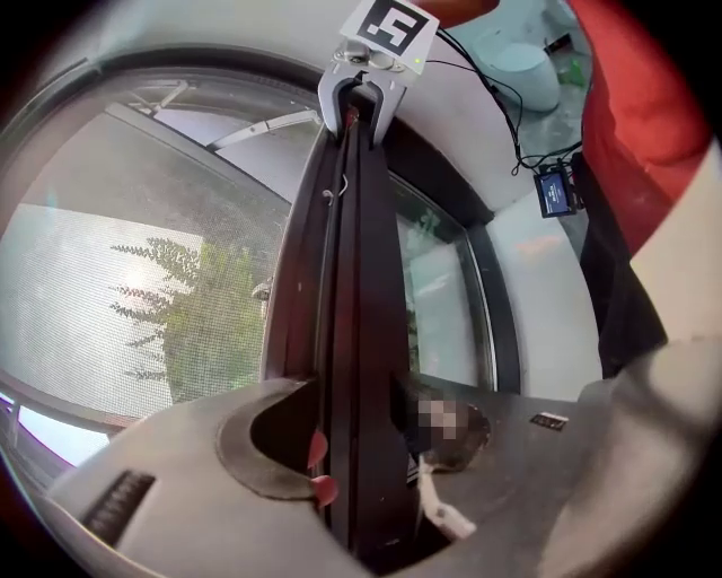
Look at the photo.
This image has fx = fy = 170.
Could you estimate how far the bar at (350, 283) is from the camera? 0.12 meters
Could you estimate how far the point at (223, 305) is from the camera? 0.36 meters
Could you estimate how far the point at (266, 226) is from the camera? 0.51 meters
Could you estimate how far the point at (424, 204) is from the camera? 0.57 meters
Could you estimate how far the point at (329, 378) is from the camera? 0.10 meters
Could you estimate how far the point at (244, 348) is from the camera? 0.38 meters
